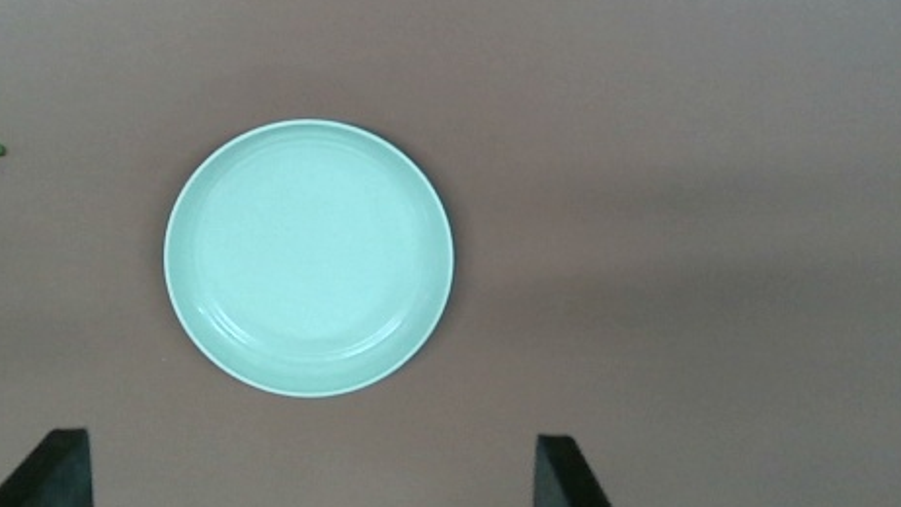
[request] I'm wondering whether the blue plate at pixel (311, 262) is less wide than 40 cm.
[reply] Yes.
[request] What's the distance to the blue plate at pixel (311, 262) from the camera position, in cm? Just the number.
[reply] 54.0
